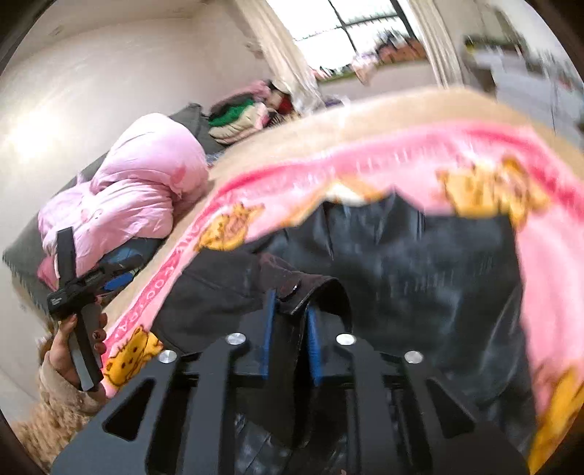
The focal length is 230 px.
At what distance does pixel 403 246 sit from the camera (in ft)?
0.740

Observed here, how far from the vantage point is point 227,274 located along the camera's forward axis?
0.905 ft

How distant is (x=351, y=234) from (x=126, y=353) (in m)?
0.486

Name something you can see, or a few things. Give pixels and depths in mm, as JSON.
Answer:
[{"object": "jacket", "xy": [419, 277], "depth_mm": 182}]

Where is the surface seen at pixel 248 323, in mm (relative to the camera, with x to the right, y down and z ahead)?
(-18, 36, 91)

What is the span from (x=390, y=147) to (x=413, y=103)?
62.8 centimetres

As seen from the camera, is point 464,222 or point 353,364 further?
point 464,222

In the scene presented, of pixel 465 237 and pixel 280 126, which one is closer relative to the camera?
pixel 465 237

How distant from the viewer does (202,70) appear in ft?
6.864

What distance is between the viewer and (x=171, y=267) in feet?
1.778

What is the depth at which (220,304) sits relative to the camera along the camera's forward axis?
0.241m

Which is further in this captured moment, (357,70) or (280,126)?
(357,70)

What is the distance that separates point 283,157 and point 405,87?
2.198 meters

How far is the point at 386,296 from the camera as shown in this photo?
19.2cm

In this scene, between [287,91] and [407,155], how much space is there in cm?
230.0

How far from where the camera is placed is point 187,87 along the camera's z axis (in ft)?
6.345

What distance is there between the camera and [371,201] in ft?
1.171

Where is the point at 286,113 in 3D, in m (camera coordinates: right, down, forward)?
(-0.039, -1.314, 2.065)
